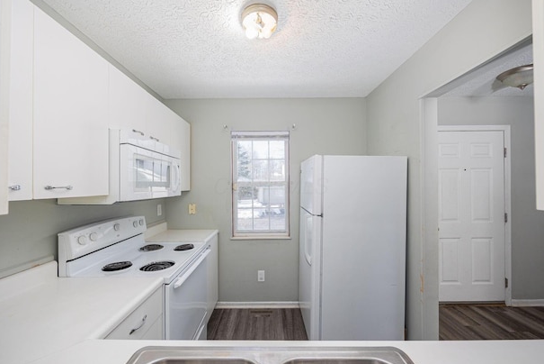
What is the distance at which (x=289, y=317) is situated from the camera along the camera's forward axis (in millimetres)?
2543

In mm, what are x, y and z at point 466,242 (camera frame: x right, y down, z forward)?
(2264, 710, 2748)

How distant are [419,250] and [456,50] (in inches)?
53.4

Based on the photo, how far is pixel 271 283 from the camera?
9.06 feet

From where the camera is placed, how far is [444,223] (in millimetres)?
2761

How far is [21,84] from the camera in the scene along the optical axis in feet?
2.93

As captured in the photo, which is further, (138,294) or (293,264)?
(293,264)

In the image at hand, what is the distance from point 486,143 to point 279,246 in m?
2.70

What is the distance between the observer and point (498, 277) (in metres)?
2.72

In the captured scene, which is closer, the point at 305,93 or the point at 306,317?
the point at 306,317

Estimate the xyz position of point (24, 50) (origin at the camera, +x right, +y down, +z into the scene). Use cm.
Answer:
(-96, -51, 91)

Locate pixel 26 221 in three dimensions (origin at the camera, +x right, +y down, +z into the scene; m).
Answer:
(-1.29, 0.21, 1.23)

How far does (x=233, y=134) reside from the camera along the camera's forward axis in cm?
284

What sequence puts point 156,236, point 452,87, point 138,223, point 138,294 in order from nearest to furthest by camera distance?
point 138,294, point 452,87, point 138,223, point 156,236

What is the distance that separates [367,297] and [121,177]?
2009 millimetres

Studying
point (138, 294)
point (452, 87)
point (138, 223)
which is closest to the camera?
point (138, 294)

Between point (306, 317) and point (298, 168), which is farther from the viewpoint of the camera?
point (298, 168)

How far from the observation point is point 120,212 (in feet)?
6.65

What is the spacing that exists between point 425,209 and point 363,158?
1.93 feet

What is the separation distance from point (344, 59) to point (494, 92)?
6.55 feet

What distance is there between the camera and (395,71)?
2.17 meters

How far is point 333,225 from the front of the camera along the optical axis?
191cm

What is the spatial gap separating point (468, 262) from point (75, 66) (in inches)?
154
